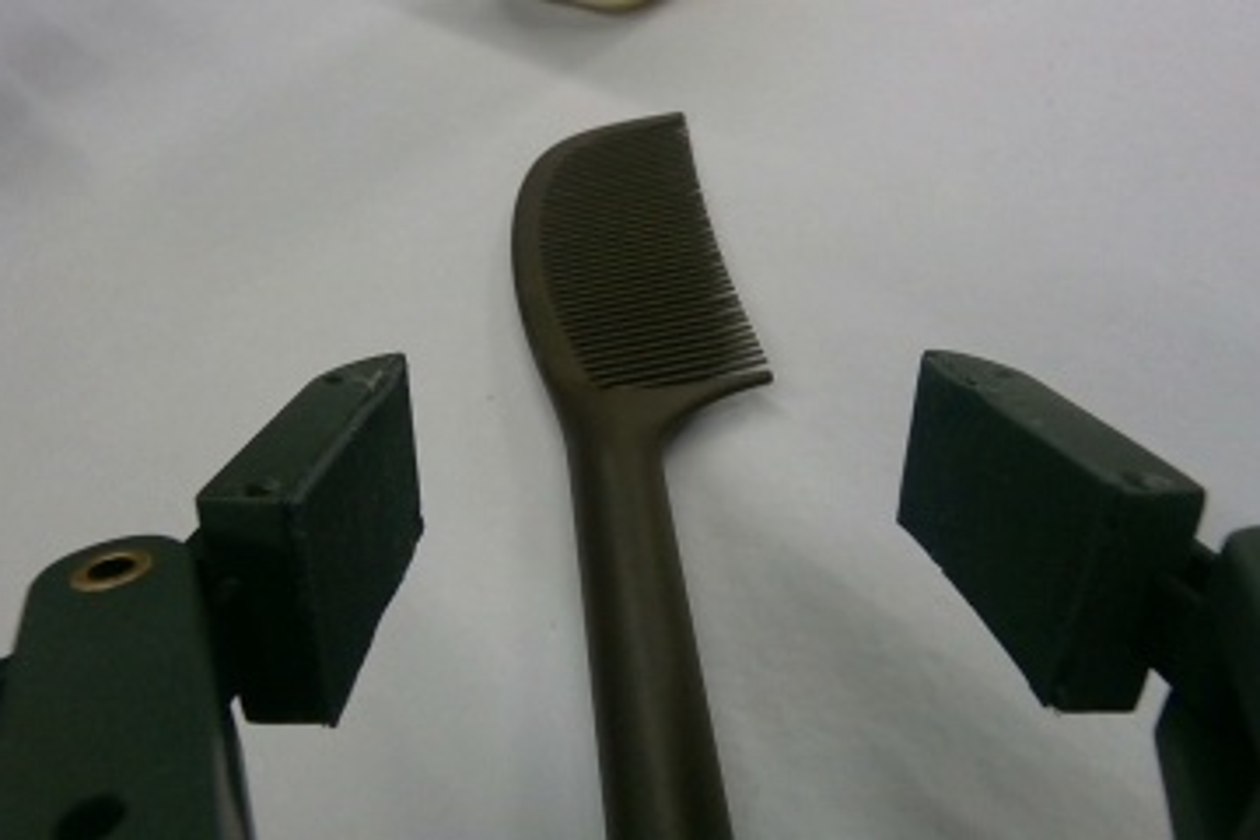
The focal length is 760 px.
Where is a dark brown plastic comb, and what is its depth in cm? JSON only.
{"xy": [642, 341], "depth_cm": 16.9}
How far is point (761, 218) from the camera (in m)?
0.193
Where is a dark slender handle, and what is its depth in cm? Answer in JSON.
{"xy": [656, 747], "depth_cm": 12.2}
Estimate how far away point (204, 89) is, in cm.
30.0
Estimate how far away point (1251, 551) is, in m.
0.067
